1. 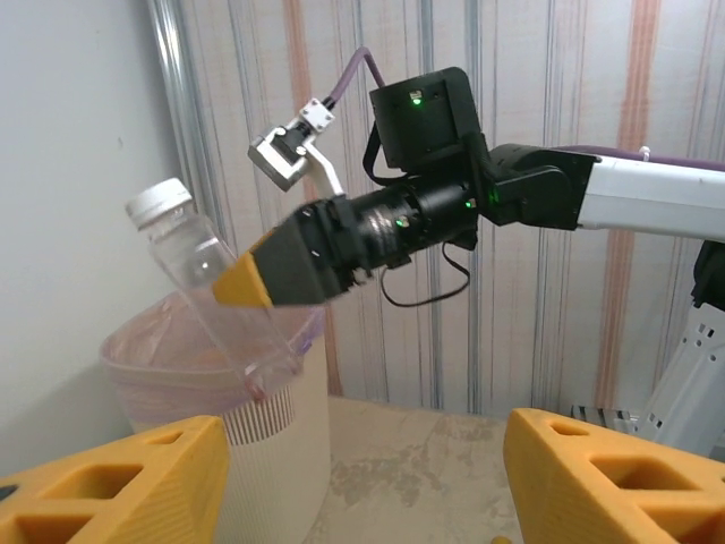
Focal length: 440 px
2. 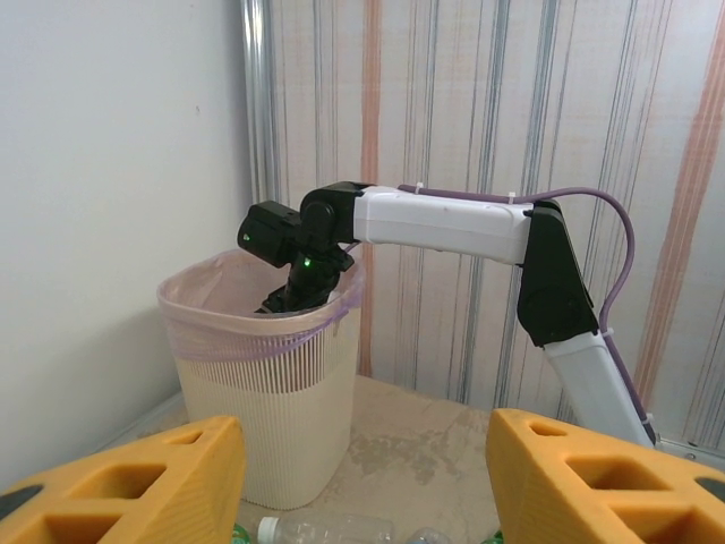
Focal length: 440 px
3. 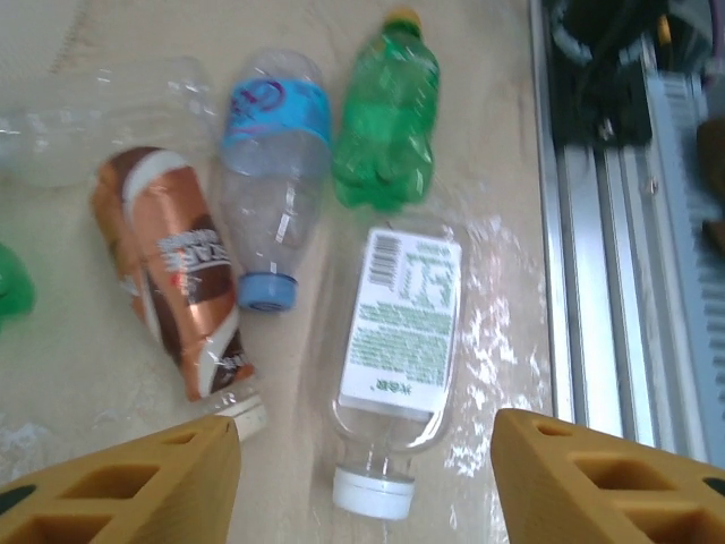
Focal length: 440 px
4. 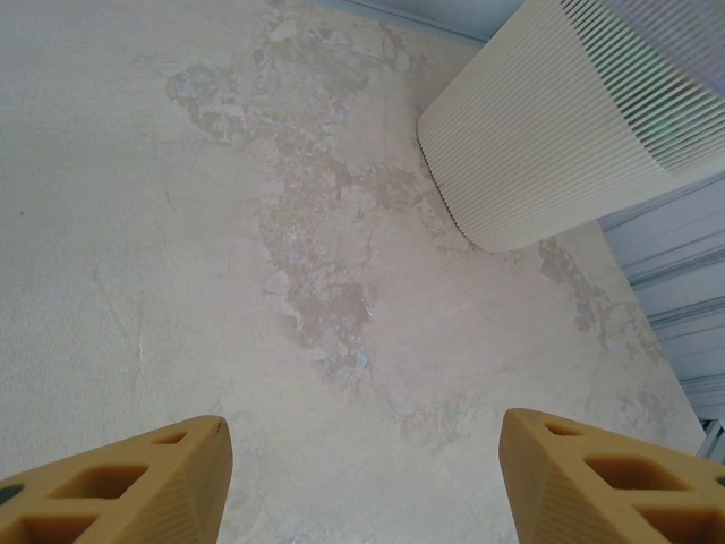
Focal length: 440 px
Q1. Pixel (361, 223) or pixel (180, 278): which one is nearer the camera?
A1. Pixel (180, 278).

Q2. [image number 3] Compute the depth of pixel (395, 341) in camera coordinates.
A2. 23.1 cm.

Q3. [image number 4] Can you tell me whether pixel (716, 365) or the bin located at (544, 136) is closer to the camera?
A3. The bin located at (544, 136).

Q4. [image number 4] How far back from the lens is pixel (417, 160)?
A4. 51.2 cm.

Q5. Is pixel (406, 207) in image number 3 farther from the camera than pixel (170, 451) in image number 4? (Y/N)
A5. Y.

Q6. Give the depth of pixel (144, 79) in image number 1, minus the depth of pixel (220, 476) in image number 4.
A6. 75.2 cm.

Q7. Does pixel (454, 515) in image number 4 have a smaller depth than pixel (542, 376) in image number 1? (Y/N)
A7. Y.

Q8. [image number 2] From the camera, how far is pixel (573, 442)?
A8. 7.3 cm.

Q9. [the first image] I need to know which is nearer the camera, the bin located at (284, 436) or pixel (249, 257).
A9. Pixel (249, 257).

